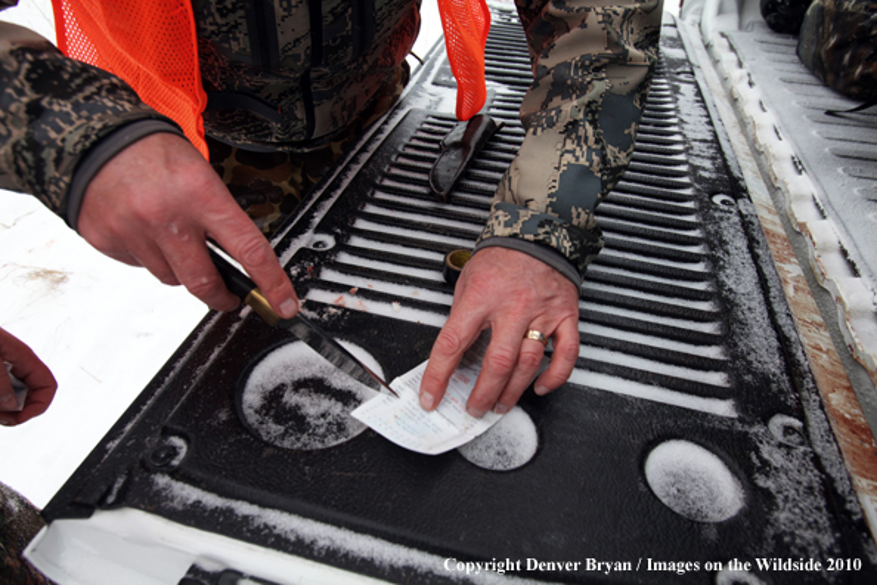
sensor-to-paper tag near <434, 421> distance: 0.404 meters
closest to lens, the point at <269, 25> or the camouflage cuff near <544, 232>: the camouflage cuff near <544, 232>
the knife near <297, 327> observed depth: 0.393 meters
closer: the point at <434, 243> or the point at <62, 83>: the point at <62, 83>
the point at <583, 463> camera depth: 0.390 meters
